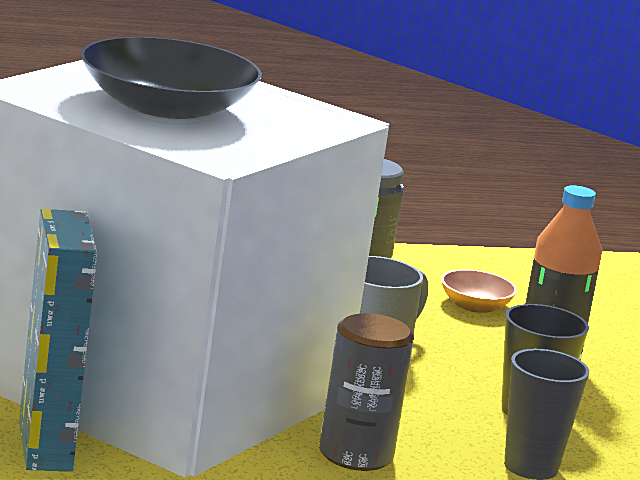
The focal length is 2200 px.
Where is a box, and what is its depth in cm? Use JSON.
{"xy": [57, 339], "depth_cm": 176.3}
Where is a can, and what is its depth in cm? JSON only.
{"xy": [366, 391], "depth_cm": 185.6}
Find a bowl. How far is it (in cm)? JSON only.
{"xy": [169, 73], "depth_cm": 194.7}
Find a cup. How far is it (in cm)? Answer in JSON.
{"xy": [541, 410], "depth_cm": 188.7}
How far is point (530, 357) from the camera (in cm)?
193.2
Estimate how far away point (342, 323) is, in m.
1.868
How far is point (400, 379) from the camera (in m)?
1.864
